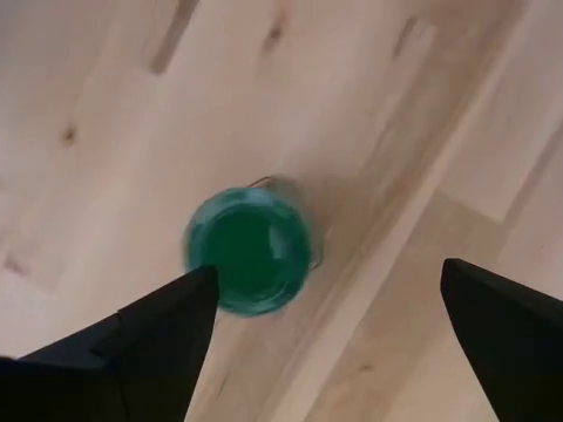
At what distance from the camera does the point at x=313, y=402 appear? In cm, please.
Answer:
Looks like 24 cm.
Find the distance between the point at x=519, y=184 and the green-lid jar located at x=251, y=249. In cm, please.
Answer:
They're about 18 cm apart.
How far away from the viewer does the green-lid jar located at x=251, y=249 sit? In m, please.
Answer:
0.12 m from the camera.
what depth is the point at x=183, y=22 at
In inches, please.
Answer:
It's 9 in away.
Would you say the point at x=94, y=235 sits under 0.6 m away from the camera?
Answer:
Yes.
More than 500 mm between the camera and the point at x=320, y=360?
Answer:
No.
